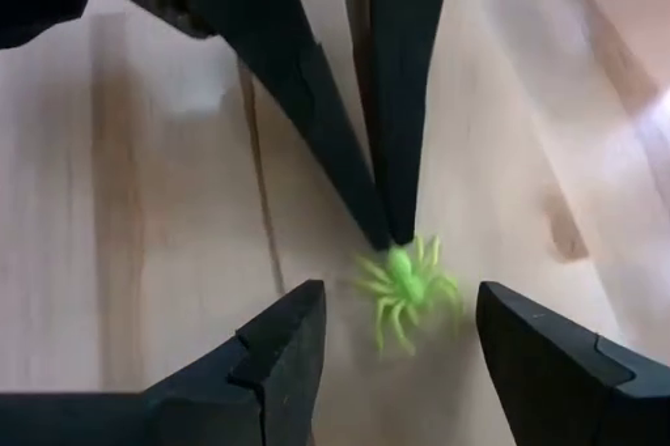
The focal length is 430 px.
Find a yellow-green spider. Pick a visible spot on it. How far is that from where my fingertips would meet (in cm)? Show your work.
Where the fingertips would meet: pixel (412, 304), depth: about 10.9 cm
Yellow-green spider: pixel (410, 283), depth: about 10.2 cm
Forward = object depth - fingertip depth = 10.2 - 10.9 = -0.7 cm
Right of the fingertips: about -0.1 cm
Down from the fingertips: about -0.6 cm
Distance = sqrt(forward^2 + right^2 + down^2) = sqrt((-0.7)^2 + (-0.1)^2 + (-0.6)^2) = 0.9 cm
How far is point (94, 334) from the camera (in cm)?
9.1
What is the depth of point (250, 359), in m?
0.066
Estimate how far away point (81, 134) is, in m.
0.105
